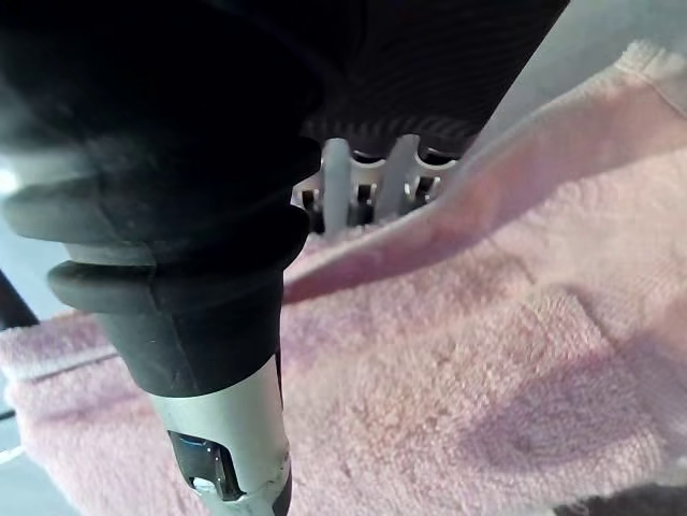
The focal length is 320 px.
the surface at (466, 56) camera depth: 2.4 inches
viewer distance to the surface at (157, 335): 2.5 inches
lens-to-surface at (396, 74) distance: 2.5 inches
